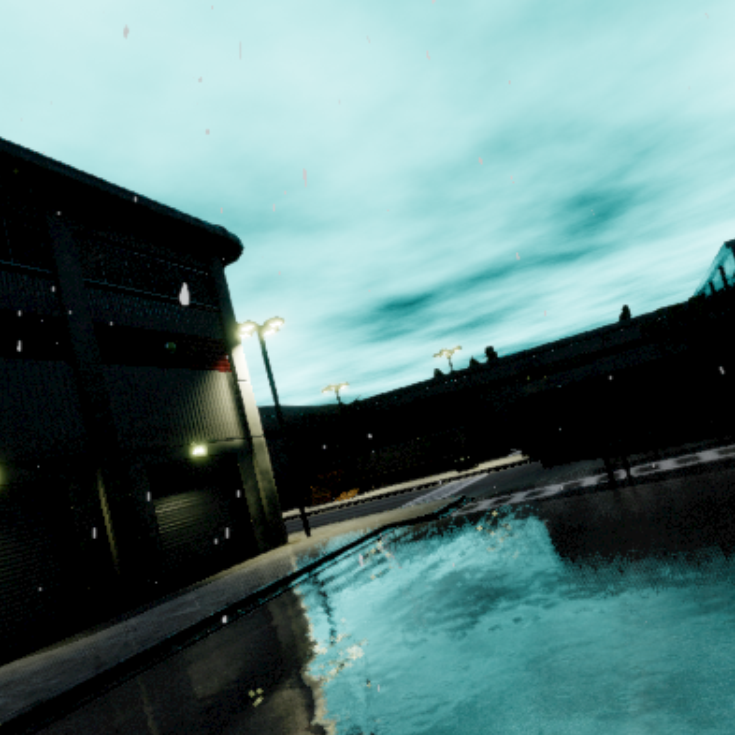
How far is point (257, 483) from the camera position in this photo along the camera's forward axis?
26.1 metres

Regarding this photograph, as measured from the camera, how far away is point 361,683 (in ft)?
24.8

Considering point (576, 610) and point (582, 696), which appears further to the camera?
point (576, 610)

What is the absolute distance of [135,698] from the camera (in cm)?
978

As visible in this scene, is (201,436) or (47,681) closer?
(47,681)

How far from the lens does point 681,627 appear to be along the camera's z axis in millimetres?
6447

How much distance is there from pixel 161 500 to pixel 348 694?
15862 millimetres

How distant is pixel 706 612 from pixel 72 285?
20011 mm

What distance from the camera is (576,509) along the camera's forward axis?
53.7 ft

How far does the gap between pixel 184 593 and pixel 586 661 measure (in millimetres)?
15559

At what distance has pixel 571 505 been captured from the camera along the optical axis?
17292 mm

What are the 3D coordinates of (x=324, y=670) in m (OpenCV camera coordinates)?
(-0.60, 4.42, 8.50)

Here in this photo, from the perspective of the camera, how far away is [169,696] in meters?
9.36

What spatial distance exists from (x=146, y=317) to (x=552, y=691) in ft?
68.3

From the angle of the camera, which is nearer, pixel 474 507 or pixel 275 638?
pixel 275 638

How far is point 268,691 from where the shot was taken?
8.30 meters

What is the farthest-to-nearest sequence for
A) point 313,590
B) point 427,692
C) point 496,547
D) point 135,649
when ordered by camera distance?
point 313,590 → point 496,547 → point 135,649 → point 427,692

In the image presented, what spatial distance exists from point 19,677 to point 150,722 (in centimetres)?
623

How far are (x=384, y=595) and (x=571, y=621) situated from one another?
5.35m

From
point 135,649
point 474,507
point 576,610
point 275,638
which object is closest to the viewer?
point 576,610

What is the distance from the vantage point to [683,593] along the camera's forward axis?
749 centimetres

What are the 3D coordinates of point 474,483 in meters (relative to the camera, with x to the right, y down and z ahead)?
(6.64, 7.21, 35.89)

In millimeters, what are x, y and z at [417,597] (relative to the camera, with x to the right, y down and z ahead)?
(1008, 4485, 11288)
